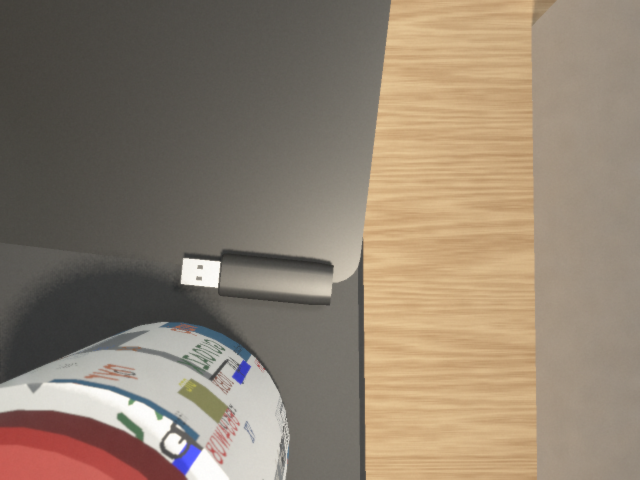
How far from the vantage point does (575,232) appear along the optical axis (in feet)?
2.972

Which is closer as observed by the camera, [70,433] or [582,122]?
[70,433]

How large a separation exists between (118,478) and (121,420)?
0.018 meters

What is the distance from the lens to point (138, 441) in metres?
0.113

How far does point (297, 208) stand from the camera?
0.224 m

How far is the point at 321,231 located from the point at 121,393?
0.112 metres

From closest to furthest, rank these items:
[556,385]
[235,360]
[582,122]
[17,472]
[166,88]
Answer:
[17,472] → [235,360] → [166,88] → [582,122] → [556,385]

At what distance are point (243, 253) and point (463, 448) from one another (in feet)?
3.105

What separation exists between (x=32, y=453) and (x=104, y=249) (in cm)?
12.9

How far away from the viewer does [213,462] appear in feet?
0.395

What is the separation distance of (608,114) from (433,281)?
0.385 metres

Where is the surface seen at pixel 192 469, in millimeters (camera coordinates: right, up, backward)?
(-22, -39, -118)

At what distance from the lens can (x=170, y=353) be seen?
165 mm

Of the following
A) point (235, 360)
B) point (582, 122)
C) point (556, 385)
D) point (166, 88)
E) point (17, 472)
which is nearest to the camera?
point (17, 472)

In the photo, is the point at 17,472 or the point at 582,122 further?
the point at 582,122

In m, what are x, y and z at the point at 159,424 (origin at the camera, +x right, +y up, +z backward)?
(-0.028, -0.032, -0.119)

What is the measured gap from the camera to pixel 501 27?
1.085 m

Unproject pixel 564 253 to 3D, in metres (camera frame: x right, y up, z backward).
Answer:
(0.335, -0.018, -0.947)

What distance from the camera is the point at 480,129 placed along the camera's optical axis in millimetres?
1083

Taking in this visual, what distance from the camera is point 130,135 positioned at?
22.4 cm

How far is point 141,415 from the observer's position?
119 millimetres
